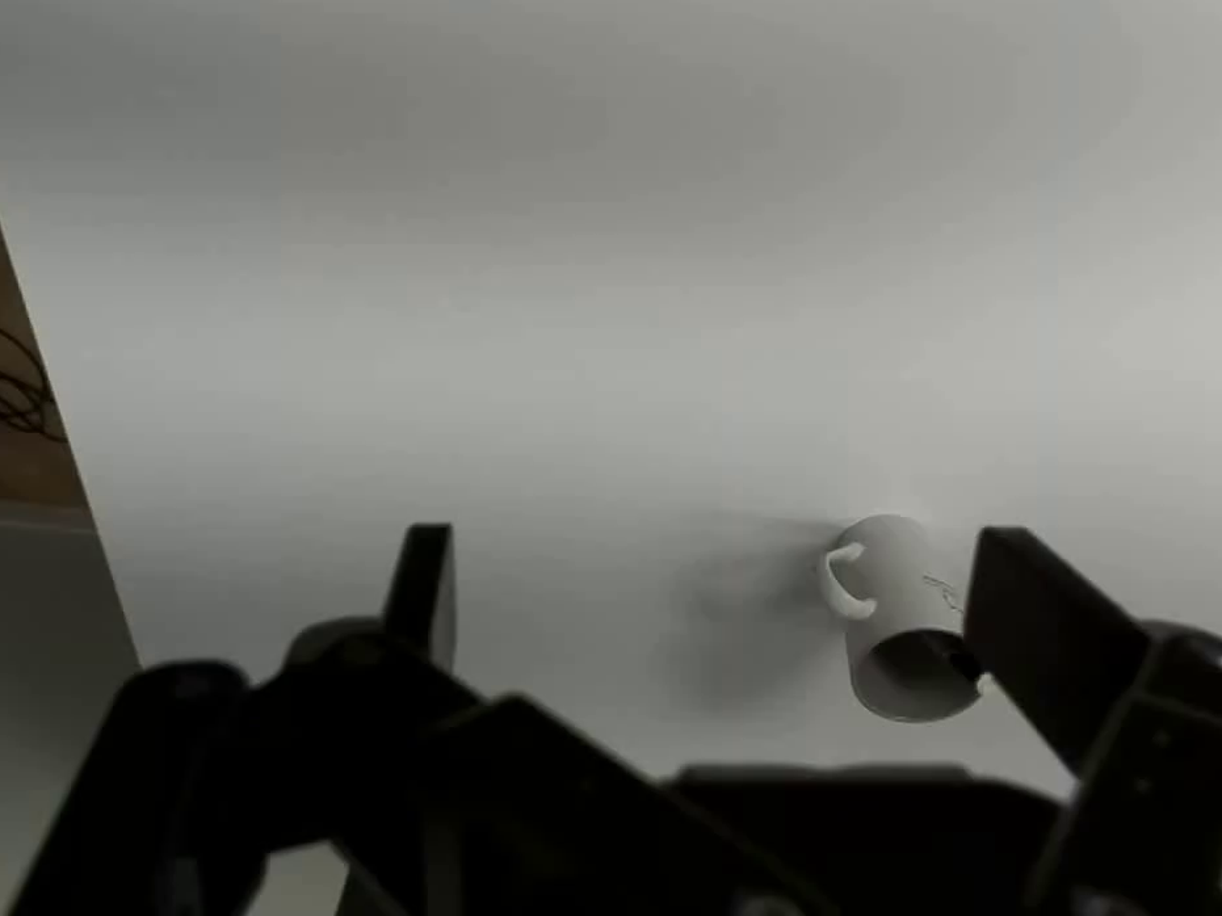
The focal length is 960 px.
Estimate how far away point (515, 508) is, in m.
0.740
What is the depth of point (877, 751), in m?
0.842
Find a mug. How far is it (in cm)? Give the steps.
Location: (886, 579)
Opposite edges: (862, 520), (932, 720)
Size in pixels = sqrt((932 - 862)**2 + (720 - 520)**2) = 212 px
Real size ~ 14.4 cm
Distance = focal length * real size / size in pixels = 960 * 14.4 / 212 = 65.2 cm
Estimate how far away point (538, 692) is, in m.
0.848
